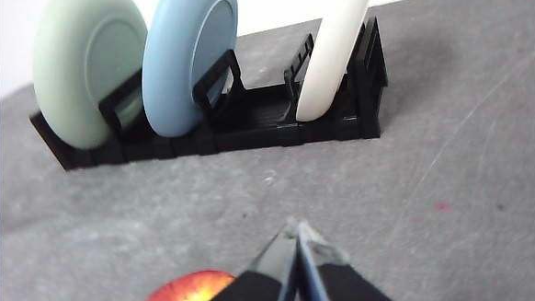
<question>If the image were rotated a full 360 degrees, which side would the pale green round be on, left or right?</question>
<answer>left</answer>
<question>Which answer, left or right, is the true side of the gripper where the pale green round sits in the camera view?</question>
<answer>left</answer>
